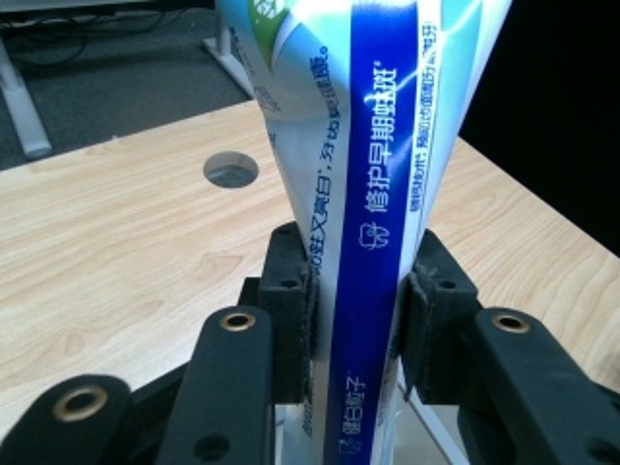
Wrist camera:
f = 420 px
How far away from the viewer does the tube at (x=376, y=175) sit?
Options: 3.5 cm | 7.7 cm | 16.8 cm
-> 7.7 cm
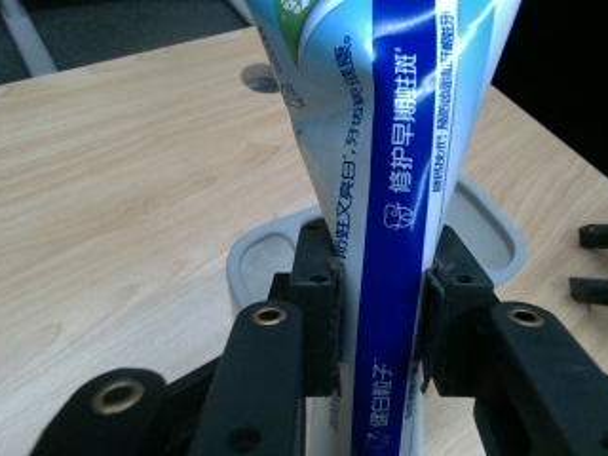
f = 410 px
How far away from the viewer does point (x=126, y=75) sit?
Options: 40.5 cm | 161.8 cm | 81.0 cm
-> 40.5 cm
